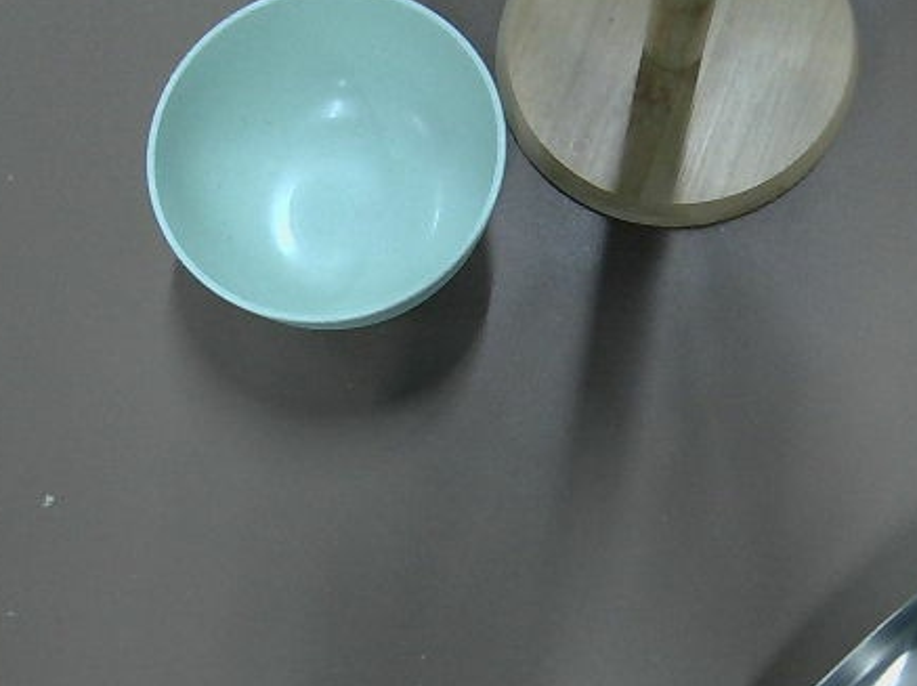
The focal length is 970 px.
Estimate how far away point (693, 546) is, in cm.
38.1
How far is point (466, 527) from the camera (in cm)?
38.9
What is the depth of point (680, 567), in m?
0.380
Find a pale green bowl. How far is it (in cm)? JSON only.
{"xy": [326, 154], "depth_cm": 40.7}
